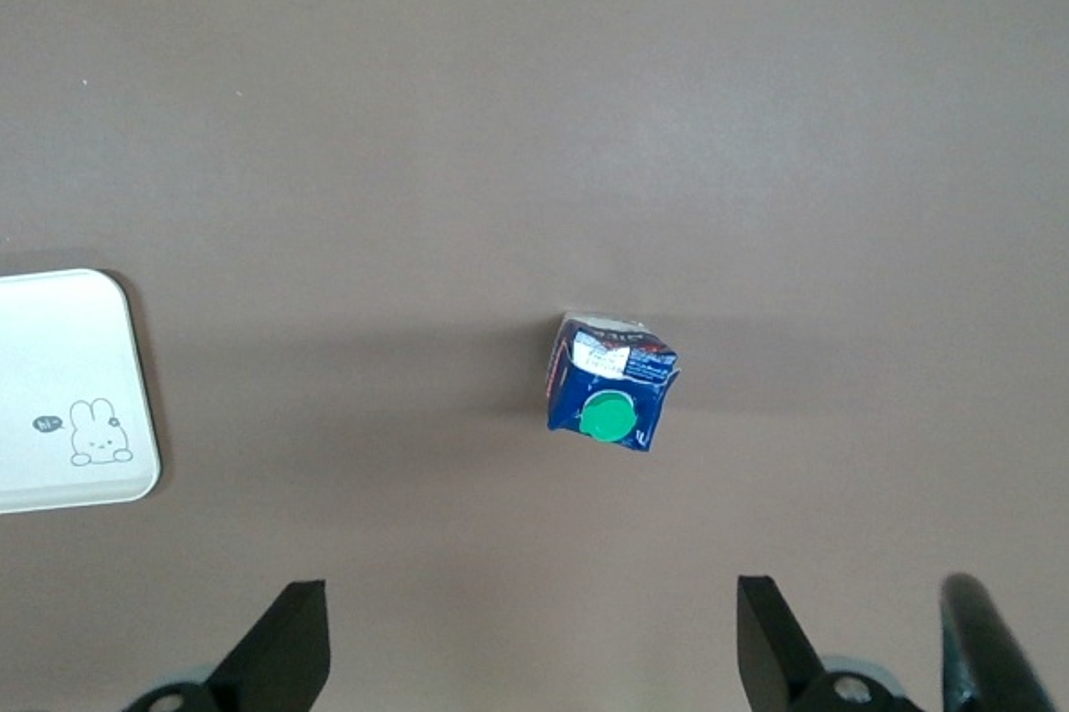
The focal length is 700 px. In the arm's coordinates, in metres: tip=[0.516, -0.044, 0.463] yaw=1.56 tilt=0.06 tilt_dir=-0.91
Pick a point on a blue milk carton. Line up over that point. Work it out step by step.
Blue milk carton: pixel (612, 373)
Going straight down, the gripper lands at: (575, 370)
Gap right in the image ≈ 0.022 m
Gap up in the image ≈ -0.002 m
Image right, in the arm's axes = (cos(yaw), sin(yaw)) = (cos(1.56), sin(1.56)) = (0.011, 1.000)
Image up, in the arm's axes = (-sin(yaw), cos(yaw)) = (-1.000, 0.011)
Move = gap right × image right + gap up × image up = 0.022 × (0.011, 1.000) + (-0.002) × (-1.000, 0.011) = (0.002, 0.022) m
Goal = tip + move = (0.516, -0.044) + (0.002, 0.022) = (0.518, -0.022) m
Distance to move = √(0.002² + 0.022²) = 0.022 m
Already lined up (within 0.02 m)? 0.022 ≥ 0.02, so no
